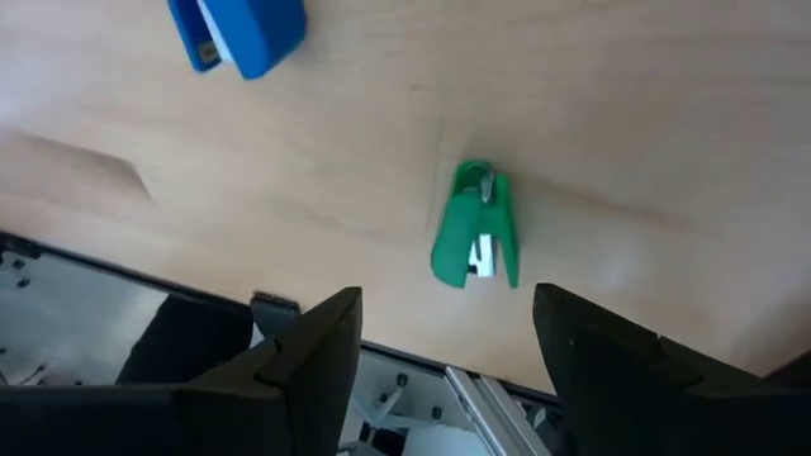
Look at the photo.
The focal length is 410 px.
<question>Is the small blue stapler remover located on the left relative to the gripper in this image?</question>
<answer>Yes</answer>
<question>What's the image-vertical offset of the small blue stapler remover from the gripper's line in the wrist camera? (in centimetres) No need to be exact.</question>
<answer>Up: 6 centimetres</answer>
